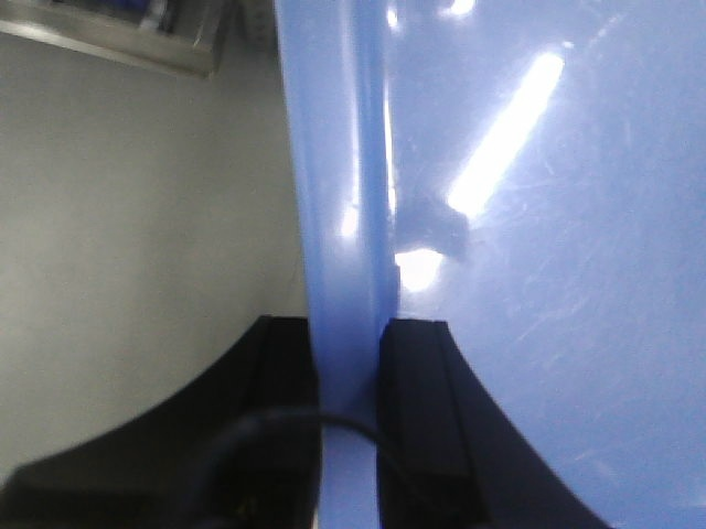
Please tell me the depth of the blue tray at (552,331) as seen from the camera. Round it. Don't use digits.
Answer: Seventeen centimetres.
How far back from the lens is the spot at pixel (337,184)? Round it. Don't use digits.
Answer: Eleven centimetres.
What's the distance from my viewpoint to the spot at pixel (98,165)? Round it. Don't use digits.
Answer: One hundred centimetres.
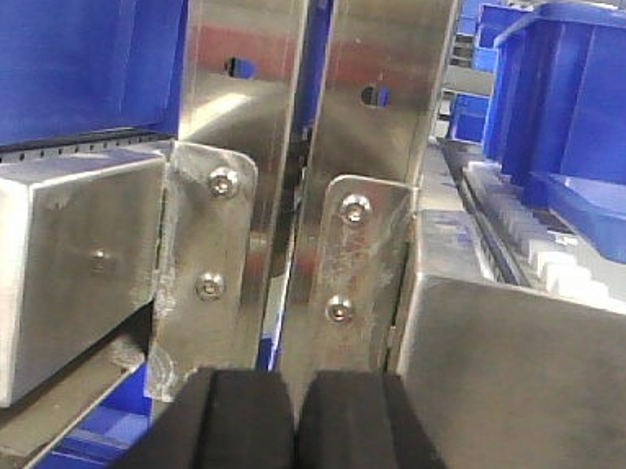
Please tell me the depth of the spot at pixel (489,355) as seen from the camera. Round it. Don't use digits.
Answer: Twenty-two centimetres.
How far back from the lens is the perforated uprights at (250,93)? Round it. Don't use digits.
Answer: Thirty-two centimetres.
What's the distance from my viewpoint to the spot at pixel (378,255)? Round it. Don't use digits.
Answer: Thirty-four centimetres.
